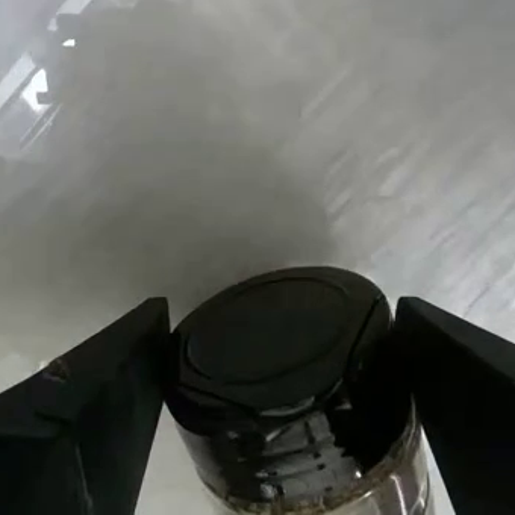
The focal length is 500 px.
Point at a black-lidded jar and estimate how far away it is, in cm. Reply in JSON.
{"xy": [288, 396], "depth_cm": 8.1}
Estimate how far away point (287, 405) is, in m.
0.080
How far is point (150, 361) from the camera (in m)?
0.088
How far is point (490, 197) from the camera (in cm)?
12.6
